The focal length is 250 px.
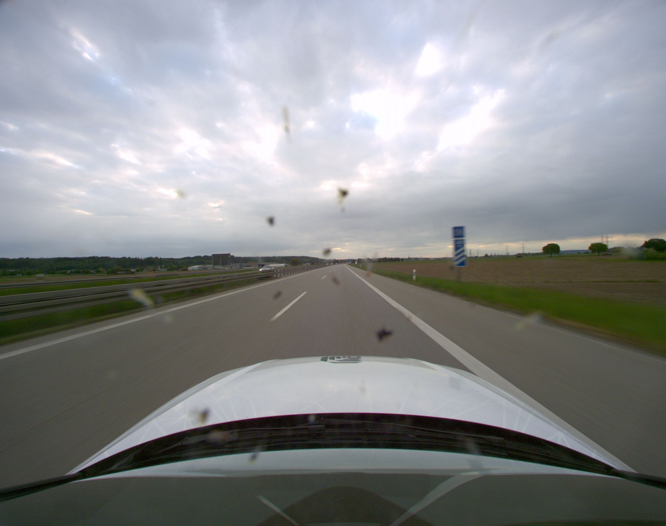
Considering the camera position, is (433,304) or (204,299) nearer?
(433,304)

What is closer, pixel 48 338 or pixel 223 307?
pixel 48 338

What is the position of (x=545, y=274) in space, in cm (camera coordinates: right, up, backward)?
(3403, -216, -4081)

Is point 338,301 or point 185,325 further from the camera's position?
point 338,301

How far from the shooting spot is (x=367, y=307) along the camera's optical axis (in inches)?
332

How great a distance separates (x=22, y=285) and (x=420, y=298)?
27002 millimetres

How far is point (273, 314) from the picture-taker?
7.53m

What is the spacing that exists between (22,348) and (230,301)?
5699 mm

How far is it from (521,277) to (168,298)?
45069 millimetres

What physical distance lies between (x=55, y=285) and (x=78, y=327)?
22002 millimetres

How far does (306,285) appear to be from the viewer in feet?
56.7

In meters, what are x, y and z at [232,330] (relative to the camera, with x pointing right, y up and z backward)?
(-2.39, -1.55, -5.68)

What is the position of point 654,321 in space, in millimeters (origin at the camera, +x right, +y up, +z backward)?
(5918, -1108, -4660)

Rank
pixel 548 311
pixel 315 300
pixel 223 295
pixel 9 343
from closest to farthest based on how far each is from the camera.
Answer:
pixel 9 343 < pixel 548 311 < pixel 315 300 < pixel 223 295

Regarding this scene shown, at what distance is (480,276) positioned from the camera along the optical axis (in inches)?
1780

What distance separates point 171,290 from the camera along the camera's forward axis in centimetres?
1058

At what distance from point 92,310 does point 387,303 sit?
964 centimetres

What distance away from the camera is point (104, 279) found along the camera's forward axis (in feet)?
78.4

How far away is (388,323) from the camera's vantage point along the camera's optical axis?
6.22m

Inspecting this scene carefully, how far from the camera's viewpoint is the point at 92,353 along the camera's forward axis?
4.37m

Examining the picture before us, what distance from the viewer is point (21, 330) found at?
5.83m

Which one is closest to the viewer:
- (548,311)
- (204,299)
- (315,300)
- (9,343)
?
(9,343)

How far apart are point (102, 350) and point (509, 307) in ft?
33.7
